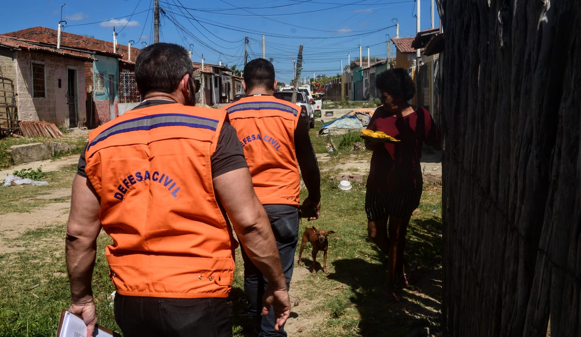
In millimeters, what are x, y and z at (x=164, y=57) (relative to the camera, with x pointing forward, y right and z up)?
(2232, -544, 478)

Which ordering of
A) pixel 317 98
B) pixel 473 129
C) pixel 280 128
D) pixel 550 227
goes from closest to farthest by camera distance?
pixel 550 227
pixel 473 129
pixel 280 128
pixel 317 98

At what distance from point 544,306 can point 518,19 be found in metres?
0.95

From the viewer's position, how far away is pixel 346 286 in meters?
5.11

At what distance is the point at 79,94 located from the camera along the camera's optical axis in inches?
966

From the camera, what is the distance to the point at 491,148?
86.8 inches

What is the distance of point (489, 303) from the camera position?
222cm

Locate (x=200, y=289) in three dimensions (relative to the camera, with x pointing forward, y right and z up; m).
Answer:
(2.03, -0.35, -0.48)

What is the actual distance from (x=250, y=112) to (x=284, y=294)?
1541mm

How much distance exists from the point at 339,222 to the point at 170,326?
5.63 m

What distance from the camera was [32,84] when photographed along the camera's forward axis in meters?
20.5

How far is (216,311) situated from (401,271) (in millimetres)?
3120

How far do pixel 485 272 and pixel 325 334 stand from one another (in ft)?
6.78

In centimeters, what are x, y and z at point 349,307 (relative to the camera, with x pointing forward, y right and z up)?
(457, 52, -123)

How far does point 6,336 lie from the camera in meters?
3.61

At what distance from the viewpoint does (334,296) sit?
4.87 m

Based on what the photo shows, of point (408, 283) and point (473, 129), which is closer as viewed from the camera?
point (473, 129)

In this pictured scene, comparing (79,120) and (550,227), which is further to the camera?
(79,120)

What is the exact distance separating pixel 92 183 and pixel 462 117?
1956mm

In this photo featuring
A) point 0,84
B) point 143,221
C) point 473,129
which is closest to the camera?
point 143,221

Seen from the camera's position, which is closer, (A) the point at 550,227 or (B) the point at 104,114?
(A) the point at 550,227

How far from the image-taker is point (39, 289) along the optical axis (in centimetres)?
479

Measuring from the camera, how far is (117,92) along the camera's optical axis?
1151 inches
